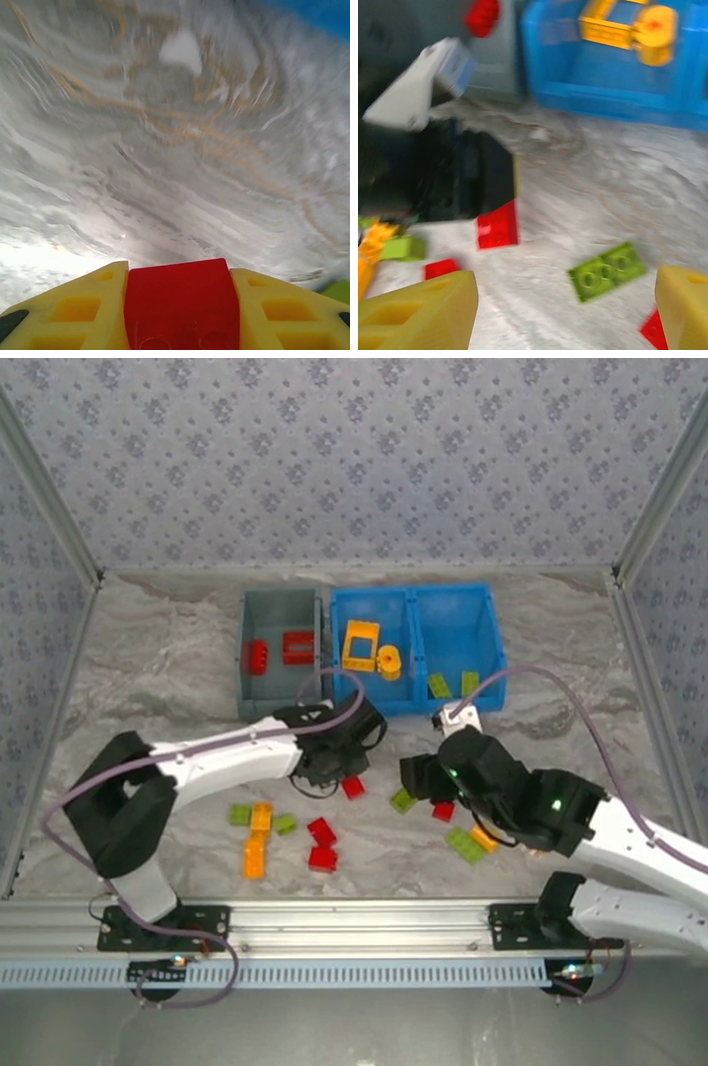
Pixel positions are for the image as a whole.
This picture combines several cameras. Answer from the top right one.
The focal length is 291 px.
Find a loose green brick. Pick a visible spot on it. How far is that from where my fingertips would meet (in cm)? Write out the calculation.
Where the fingertips would meet: at (566, 282), depth ≈ 9.3 cm
Loose green brick: at (606, 270), depth ≈ 25.3 cm
Ahead = object depth - fingertip depth = 25.3 - 9.3 = 16.0 cm
Right of the fingertips ≈ 3.7 cm
Down from the fingertips ≈ 5.1 cm
Distance = sqrt(ahead^2 + right^2 + down^2) = sqrt(16.0^2 + 3.7^2 + 5.1^2) = 17.2 cm
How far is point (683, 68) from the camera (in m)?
0.24
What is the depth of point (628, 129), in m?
0.32
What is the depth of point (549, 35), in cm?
29.7
